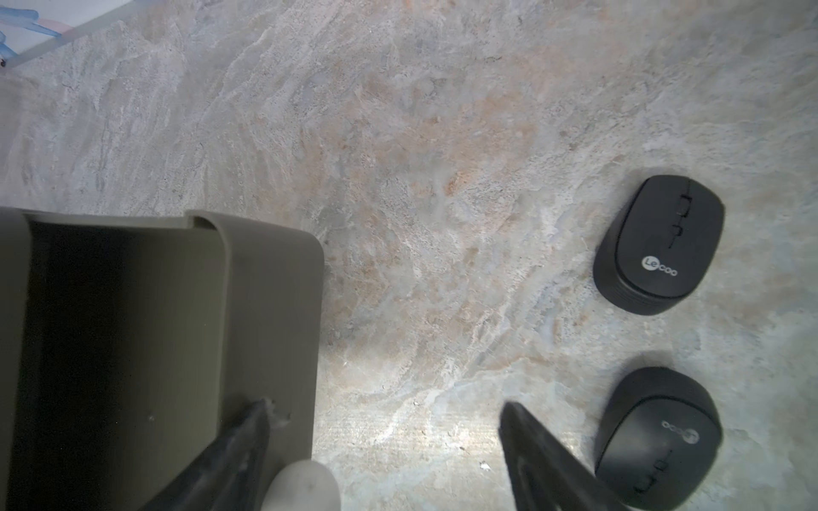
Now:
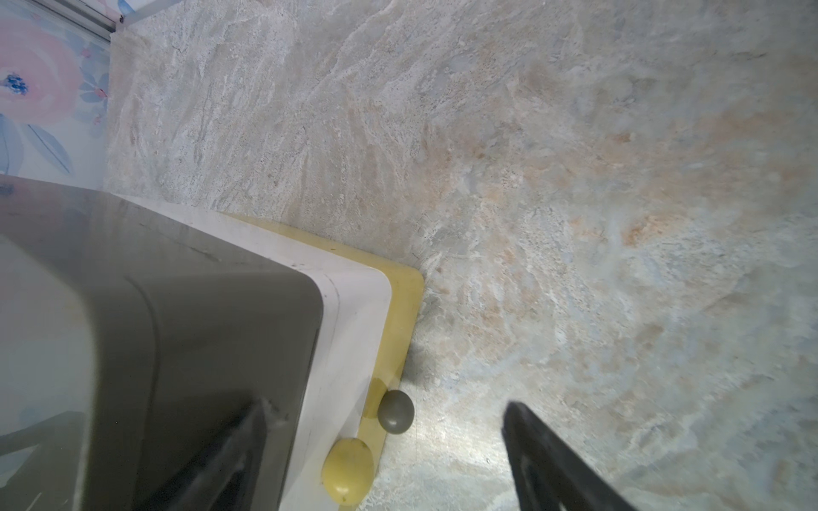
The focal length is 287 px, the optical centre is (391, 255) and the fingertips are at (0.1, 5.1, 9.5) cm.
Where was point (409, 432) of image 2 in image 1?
[321, 385]
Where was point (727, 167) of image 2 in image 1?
[494, 132]
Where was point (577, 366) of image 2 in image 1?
[432, 292]
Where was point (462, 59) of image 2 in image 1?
[321, 75]
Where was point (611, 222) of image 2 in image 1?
[435, 181]
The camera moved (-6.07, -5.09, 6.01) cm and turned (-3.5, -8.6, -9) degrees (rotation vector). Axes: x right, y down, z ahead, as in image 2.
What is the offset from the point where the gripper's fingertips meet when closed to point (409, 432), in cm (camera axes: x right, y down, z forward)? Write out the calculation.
Match in image 1: (321, 385)
Lens distortion: small
With the camera's turn undone = (321, 385) rotated by (3.5, 8.6, 9) degrees = (349, 353)
Parallax in y = 353 − 432 = -79 px
Pixels from centre = 353 − 255 = 98 px
Depth = (focal length × move down − pixels from centre × move ahead) / parallax = (287 × (-5.09) − 98 × 6.01) / (-79) = (-1460.83 − 588.98) / (-79) = -2049.81 / (-79) = 25.9 cm
Right of the camera ≈ 1.6 cm
Down from the camera ≈ 14.9 cm
Offset = (right, down, depth) − fingertips = (1.6, 14.9, 25.9) − (0.1, 5.1, 9.5) = (1.5, 9.8, 16.4) cm
Between the fingers? no
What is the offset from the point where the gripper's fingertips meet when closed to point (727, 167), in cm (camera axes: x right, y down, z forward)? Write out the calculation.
Match in image 1: (494, 132)
Lens distortion: small
With the camera's turn undone = (494, 132) rotated by (3.5, 8.6, 9) degrees = (572, 124)
Parallax in x = 572 − 727 = -155 px
Pixels from centre = 572 − 391 = 181 px
Depth = (focal length × move right − pixels from centre × move ahead) / parallax = (287 × (-6.07) − 181 × 6.01) / (-155) = (-1742.09 − 1087.81) / (-155) = -2829.9 / (-155) = 18.3 cm
Right of the camera ≈ 21.5 cm
Down from the camera ≈ -5.2 cm
Offset = (right, down, depth) − fingertips = (21.5, -5.2, 18.3) − (0.1, 5.1, 9.5) = (21.4, -10.3, 8.8) cm
Between the fingers? no
